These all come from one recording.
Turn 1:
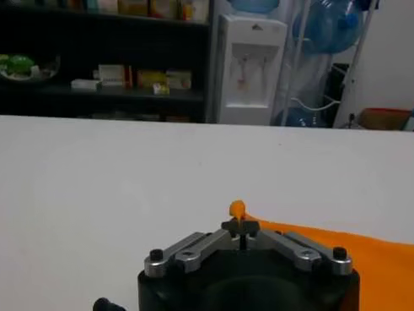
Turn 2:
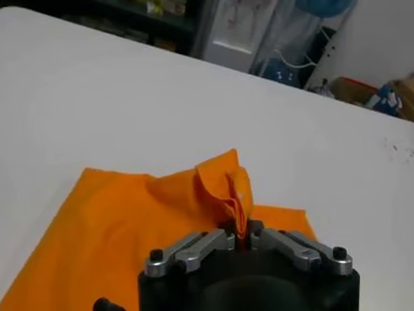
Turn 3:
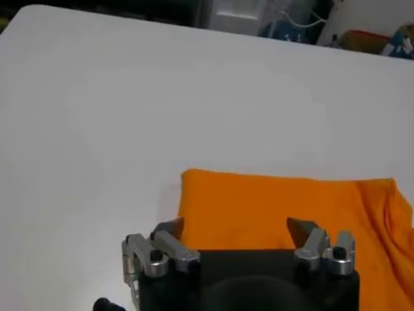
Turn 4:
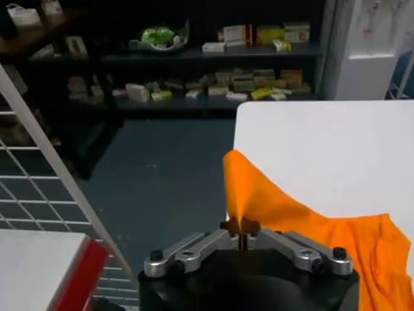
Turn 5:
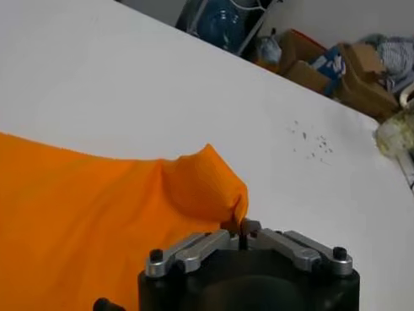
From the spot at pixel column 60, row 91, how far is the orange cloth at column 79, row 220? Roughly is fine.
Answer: That's roughly 0.16 meters.
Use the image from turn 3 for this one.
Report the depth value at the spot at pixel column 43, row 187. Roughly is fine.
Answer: 0.28 meters.
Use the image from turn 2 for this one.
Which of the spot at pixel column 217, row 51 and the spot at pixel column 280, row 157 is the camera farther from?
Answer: The spot at pixel column 217, row 51 is deeper.
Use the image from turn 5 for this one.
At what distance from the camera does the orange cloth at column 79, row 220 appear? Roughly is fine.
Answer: Around 0.27 meters.
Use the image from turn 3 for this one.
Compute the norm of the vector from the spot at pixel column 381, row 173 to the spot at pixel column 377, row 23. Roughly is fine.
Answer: Just about 2.19 meters.
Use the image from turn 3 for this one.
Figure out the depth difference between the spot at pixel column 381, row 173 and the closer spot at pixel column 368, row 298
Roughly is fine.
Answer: The spot at pixel column 381, row 173 is farther by 0.14 meters.
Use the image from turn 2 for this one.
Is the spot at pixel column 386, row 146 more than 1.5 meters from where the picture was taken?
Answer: no
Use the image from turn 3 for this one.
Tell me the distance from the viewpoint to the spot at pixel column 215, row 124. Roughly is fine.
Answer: The spot at pixel column 215, row 124 sits about 0.38 meters away.
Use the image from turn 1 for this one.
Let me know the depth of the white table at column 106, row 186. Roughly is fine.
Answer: Around 0.32 meters.
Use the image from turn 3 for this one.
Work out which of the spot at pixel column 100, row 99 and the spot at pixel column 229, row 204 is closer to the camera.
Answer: It looks like the spot at pixel column 229, row 204 is nearer.
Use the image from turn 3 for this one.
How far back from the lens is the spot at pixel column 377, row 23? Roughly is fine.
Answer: Roughly 2.01 meters from the viewpoint.
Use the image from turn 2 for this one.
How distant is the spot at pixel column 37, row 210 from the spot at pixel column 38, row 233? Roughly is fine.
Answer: Approximately 0.03 meters.
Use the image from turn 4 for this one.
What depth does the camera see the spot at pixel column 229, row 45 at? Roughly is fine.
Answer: About 1.71 meters.
